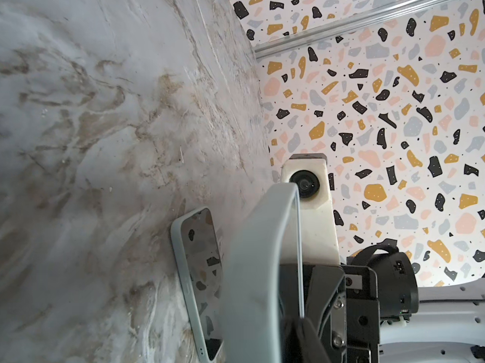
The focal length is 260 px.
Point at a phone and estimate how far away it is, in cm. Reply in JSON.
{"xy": [191, 229], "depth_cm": 26.8}
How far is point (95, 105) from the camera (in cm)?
18.8
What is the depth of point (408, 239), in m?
0.779
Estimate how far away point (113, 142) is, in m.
0.199
